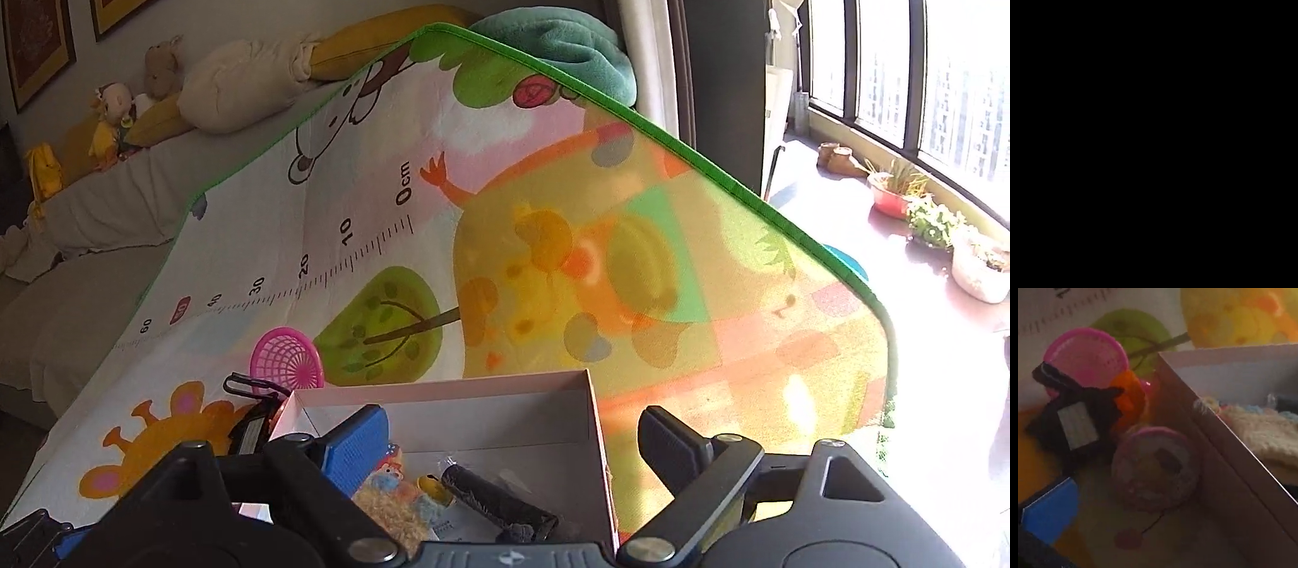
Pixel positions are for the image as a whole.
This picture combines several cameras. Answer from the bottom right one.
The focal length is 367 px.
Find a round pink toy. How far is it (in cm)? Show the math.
Location: (1156, 474)
Endpoints: (1110, 467), (1200, 471)
Span in pixels = sqrt((1200 - 1110)**2 + (471 - 467)**2) = 90 px
True span ~ 5.6 cm
Depth = focal length * true span / span in pixels = 367 * 5.6 / 90 = 22.8 cm
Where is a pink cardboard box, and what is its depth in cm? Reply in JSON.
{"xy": [1237, 466], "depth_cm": 19.7}
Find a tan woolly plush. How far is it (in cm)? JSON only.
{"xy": [1279, 437], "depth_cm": 25.4}
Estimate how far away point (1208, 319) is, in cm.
44.9
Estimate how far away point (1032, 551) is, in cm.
7.2
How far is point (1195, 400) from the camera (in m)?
0.233
